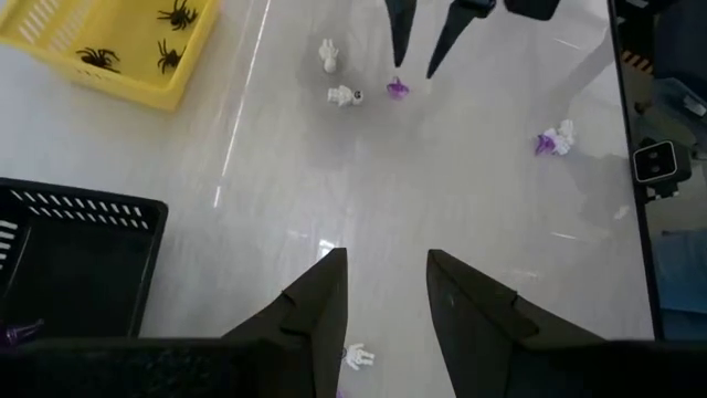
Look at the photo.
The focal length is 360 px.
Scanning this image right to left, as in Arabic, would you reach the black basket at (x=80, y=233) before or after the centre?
After

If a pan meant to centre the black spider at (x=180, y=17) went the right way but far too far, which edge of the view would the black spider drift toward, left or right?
Right

